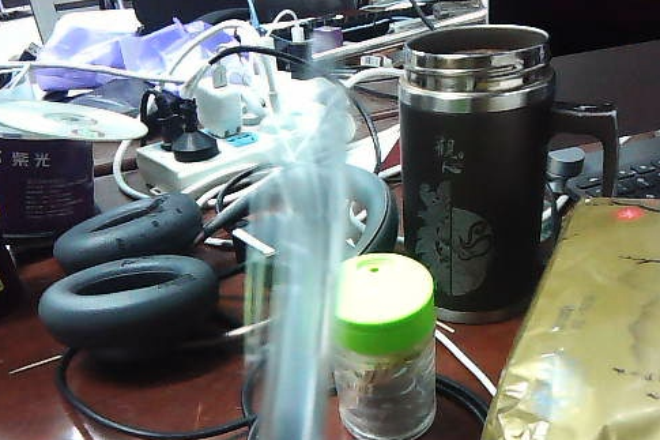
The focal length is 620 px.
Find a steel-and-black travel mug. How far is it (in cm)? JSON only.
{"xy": [479, 172], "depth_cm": 31.7}
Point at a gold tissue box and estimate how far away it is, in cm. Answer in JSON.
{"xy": [621, 350], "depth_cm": 19.5}
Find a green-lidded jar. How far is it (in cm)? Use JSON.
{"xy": [387, 350], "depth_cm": 25.4}
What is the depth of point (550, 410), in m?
0.181
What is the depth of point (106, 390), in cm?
35.3
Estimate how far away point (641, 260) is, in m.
0.235
